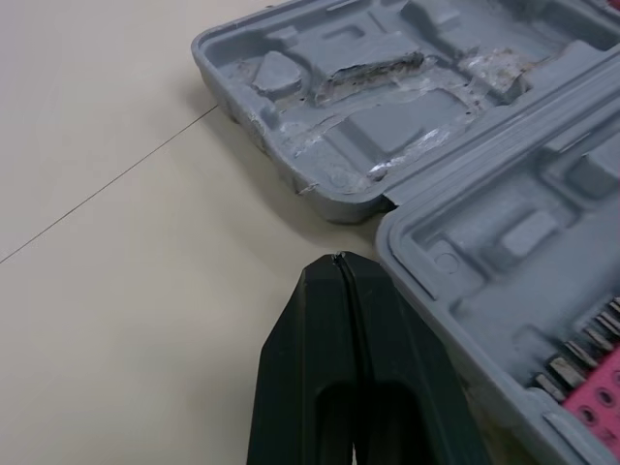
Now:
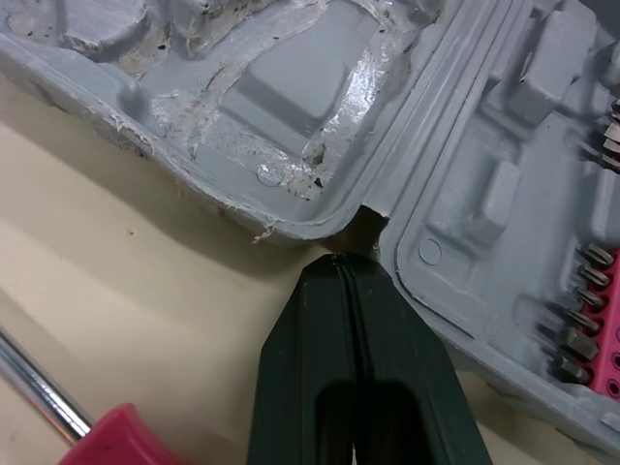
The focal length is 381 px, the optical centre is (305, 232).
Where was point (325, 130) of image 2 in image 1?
moved
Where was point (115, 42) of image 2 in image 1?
moved
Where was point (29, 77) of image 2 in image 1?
moved
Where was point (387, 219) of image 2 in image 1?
moved
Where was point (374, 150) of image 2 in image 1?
moved
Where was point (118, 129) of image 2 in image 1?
moved
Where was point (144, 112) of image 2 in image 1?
moved
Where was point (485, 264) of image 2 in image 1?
moved
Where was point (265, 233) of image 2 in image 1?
moved
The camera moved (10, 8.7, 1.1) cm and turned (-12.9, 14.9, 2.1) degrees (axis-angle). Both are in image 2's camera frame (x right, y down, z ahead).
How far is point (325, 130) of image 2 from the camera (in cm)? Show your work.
Match in image 1: it moved, so can't triangulate
Estimated depth ≈ 10.5 cm
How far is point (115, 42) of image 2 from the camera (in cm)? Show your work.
Match in image 1: it moved, so can't triangulate
Estimated depth ≈ 8.9 cm
